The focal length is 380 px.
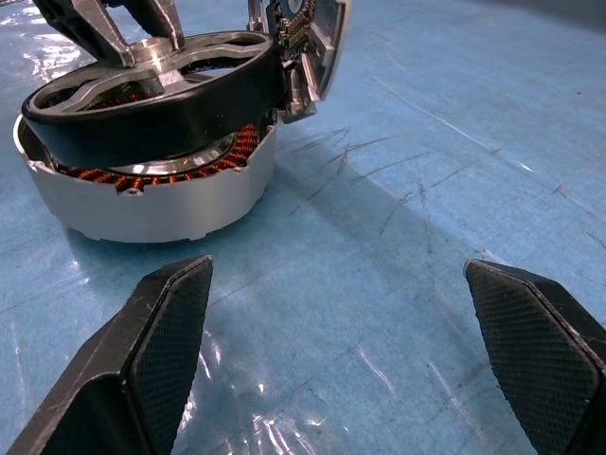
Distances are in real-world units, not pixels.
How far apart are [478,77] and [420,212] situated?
0.163m

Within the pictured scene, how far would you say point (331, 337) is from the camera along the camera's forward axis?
0.121 meters

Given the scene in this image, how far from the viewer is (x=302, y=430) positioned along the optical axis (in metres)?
0.102

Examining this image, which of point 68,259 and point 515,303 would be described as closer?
point 515,303

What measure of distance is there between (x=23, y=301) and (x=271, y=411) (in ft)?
0.321

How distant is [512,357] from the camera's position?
8.0cm

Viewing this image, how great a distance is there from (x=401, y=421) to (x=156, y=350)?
2.88 inches

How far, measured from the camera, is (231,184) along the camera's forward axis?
0.433ft

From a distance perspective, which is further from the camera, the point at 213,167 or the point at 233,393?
the point at 213,167

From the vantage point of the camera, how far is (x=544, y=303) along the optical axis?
0.233 feet

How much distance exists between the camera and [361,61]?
0.288 metres

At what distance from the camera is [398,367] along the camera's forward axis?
114 millimetres

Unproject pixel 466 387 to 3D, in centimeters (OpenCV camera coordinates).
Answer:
(5.0, 4.7, 11.0)

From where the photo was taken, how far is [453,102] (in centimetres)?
23.7

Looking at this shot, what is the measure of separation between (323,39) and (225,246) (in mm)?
82

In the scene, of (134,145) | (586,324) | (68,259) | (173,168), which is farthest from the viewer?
(68,259)

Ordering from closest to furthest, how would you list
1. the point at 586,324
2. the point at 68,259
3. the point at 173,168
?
1. the point at 586,324
2. the point at 173,168
3. the point at 68,259

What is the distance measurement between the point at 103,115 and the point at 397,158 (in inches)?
5.50

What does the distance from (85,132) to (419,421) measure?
12.1cm

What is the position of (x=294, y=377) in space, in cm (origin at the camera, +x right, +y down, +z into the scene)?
(-0.1, 4.5, 11.2)

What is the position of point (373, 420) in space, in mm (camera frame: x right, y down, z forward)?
(21, 54, 104)

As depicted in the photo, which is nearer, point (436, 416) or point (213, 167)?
point (436, 416)

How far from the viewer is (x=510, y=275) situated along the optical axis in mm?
83
